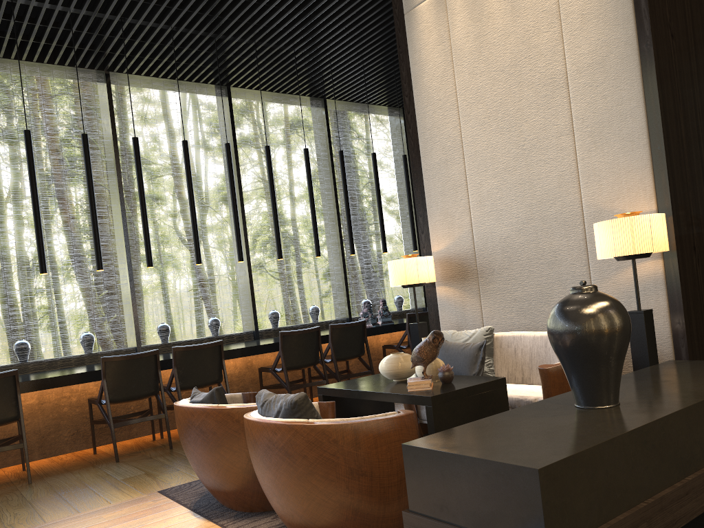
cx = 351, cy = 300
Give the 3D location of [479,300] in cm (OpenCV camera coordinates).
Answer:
(100, 1, 477)

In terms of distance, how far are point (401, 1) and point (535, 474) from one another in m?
4.60

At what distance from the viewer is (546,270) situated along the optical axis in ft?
14.0

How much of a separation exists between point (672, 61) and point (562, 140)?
76 centimetres

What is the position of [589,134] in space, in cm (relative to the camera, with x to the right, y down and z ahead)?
(152, -106, 390)

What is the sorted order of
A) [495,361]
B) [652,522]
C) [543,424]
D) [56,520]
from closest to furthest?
[652,522] < [543,424] < [56,520] < [495,361]

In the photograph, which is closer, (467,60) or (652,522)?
(652,522)

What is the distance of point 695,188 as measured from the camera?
146 inches

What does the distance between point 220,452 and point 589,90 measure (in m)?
3.13

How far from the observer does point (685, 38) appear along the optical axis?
3757mm

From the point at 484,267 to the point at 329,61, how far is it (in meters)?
4.01

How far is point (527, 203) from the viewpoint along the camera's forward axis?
4.32 meters

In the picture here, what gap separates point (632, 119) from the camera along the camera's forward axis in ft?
12.0

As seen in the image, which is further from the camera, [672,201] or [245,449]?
[672,201]

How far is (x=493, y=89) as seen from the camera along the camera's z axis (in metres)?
4.47

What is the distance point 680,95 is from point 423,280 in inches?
83.0

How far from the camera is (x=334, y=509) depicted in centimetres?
238

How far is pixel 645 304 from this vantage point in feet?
12.2

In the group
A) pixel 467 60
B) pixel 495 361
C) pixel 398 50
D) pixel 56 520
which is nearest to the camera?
pixel 56 520

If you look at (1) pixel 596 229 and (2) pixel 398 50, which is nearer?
(1) pixel 596 229

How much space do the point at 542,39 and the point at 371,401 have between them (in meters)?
2.69

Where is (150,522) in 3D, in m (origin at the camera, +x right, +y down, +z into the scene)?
(-1.06, 1.17, 3.22)

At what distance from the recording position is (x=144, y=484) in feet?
13.1
